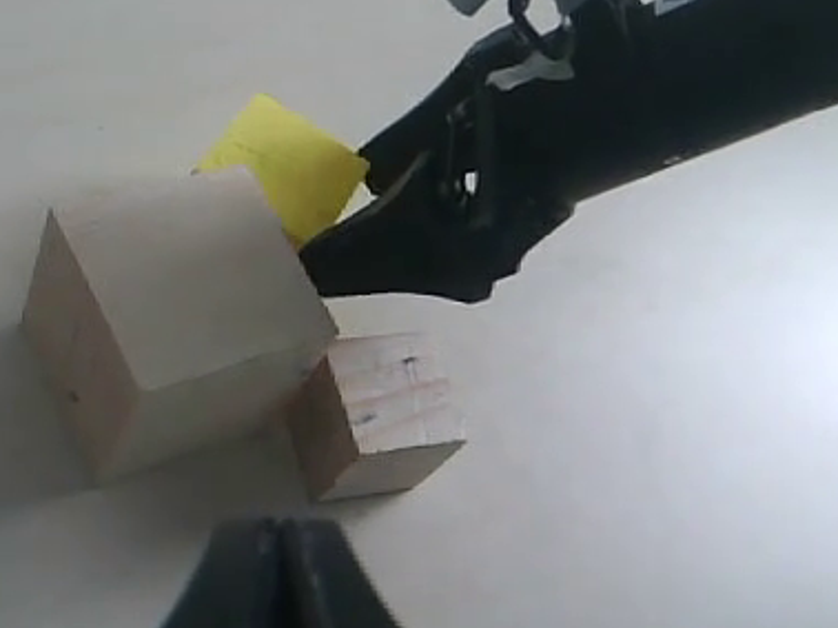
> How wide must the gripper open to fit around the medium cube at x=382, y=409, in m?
about 0.066 m
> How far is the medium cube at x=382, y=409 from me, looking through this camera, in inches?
about 16.4 in
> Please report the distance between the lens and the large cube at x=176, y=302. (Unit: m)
about 0.372 m
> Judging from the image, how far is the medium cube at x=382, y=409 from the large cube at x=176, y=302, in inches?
about 3.8 in
